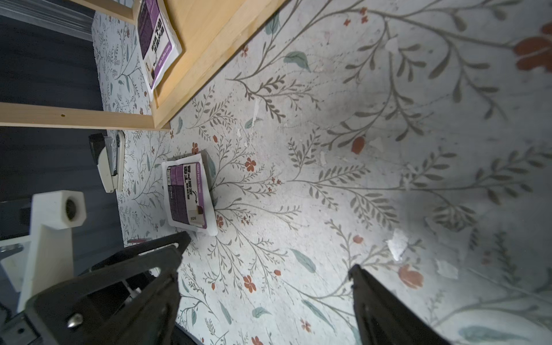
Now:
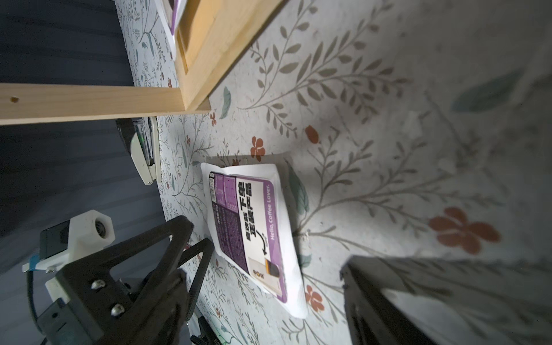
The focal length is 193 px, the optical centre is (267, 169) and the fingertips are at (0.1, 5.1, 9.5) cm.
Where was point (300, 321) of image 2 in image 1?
[214, 239]
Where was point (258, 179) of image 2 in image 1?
[194, 162]
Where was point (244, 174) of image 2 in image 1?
[187, 162]
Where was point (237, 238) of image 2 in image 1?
[182, 202]
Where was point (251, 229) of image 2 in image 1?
[190, 191]
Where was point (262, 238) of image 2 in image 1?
[195, 194]
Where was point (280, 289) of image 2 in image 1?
[203, 220]
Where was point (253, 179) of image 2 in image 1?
[191, 163]
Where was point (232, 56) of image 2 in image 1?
[183, 102]
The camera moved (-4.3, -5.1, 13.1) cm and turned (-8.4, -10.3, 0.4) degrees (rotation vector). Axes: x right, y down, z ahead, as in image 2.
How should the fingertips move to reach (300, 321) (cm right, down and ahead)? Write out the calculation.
Same point in image 1: (214, 239)
Lens distortion: small
Without the rotation = (214, 239) rotated by (8.4, 10.3, -0.4) degrees = (252, 207)
Parallax in y = 207 - 321 = -114 px
Pixels from centre = 207 - 169 = 38 px
Depth = (focal length * move down - pixels from centre * move ahead) / parallax = (193 * (-5.1) - 38 * 13.1) / (-114) = (-984.3 - 497.8) / (-114) = -1482.1 / (-114) = 13.0 cm
Right of the camera ~ 2.2 cm
Down from the camera ~ 9.6 cm
From the fingertips = (right, down, depth) - fingertips = (2.2, 9.6, 13.0) - (0.1, 5.1, 9.5) = (2.1, 4.5, 3.5) cm
Is that point where the fingertips would close? no
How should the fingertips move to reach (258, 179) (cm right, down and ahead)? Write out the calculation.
Same point in image 1: (194, 162)
Lens distortion: small
Without the rotation = (194, 162) rotated by (8.4, 10.3, -0.4) degrees = (231, 135)
Parallax in y = 135 - 179 = -44 px
Pixels from centre = 135 - 169 = -34 px
Depth = (focal length * move down - pixels from centre * move ahead) / parallax = (193 * (-5.1) - (-34) * 13.1) / (-44) = (-984.3 - (-445.4)) / (-44) = -538.9 / (-44) = 12.2 cm
Right of the camera = (x - centre x) * depth / focal length = (258 - 267) * 12.2 / 193 = -0.6 cm
Down from the camera = (y - centre y) * depth / focal length = (179 - 169) * 12.2 / 193 = 0.6 cm
From the fingertips = (right, down, depth) - fingertips = (-0.6, 0.6, 12.2) - (0.1, 5.1, 9.5) = (-0.7, -4.5, 2.7) cm
Is that point where the fingertips would close? no
